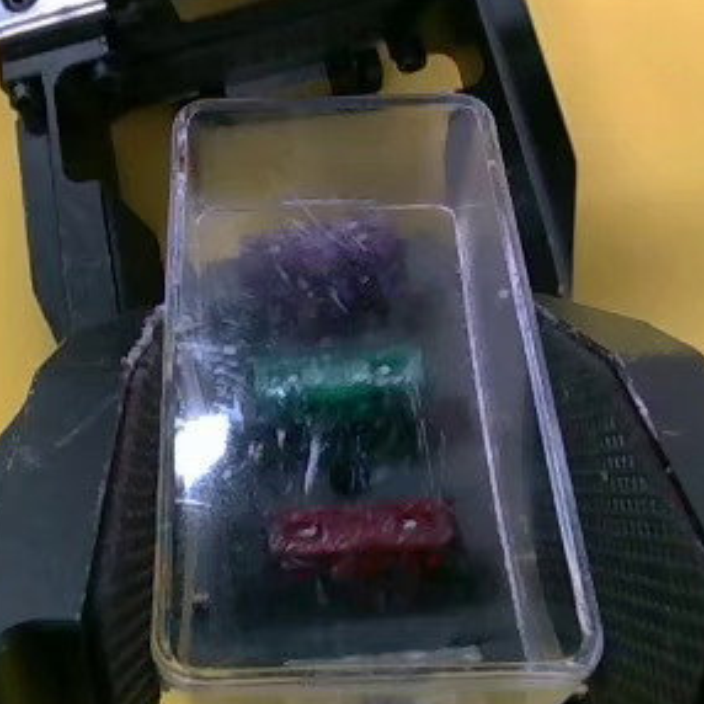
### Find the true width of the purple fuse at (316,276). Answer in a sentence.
The width across the purple fuse at (316,276) works out to 1.8 centimetres.

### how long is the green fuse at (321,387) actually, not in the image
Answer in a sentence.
Based on the photo, the length of the green fuse at (321,387) is estimated at 1.7 centimetres.

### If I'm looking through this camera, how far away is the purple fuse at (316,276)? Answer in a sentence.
From the viewpoint of this photo, the purple fuse at (316,276) is 10.8 centimetres away.

